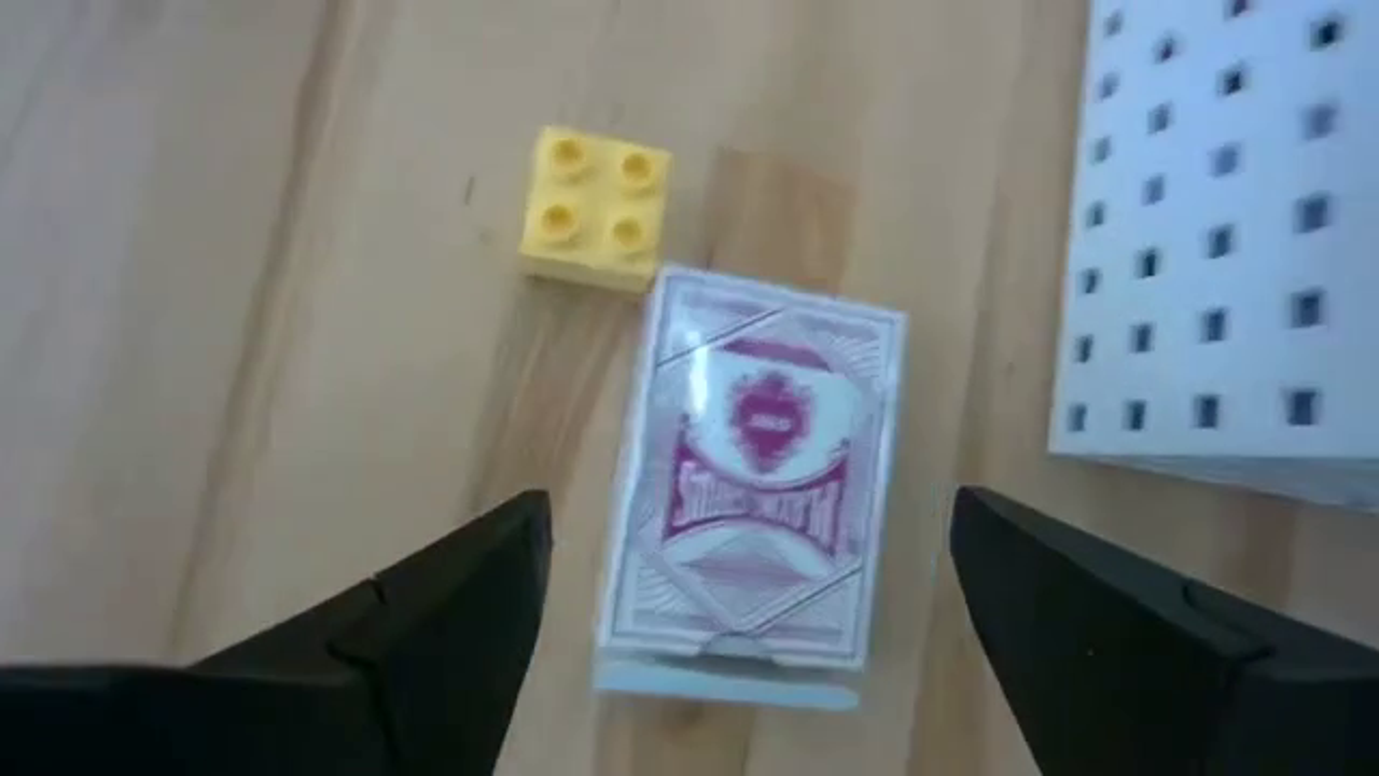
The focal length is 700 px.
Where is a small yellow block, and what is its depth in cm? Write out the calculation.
Position in the image: (593, 205)
Edges: (525, 198), (661, 221)
Apparent size = √((661 - 525)² + (221 - 198)²) = 138 px
Actual size ≈ 3.2 cm
Distance from the camera = focal length × actual size / apparent size = 700 × 3.2 / 138 = 16.2 cm
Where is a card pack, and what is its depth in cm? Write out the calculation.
Position in the image: (755, 486)
Edges: (723, 700), (777, 285)
Apparent size = √((777 - 723)² + (700 - 285)²) = 418 px
Actual size ≈ 9.9 cm
Distance from the camera = focal length × actual size / apparent size = 700 × 9.9 / 418 = 16.6 cm
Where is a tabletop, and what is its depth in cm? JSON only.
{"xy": [261, 324], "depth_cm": 16.4}
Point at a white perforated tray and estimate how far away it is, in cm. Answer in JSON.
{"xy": [1229, 216], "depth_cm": 15.8}
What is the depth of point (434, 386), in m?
0.171
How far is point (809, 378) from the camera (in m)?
0.171
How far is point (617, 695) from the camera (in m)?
0.175
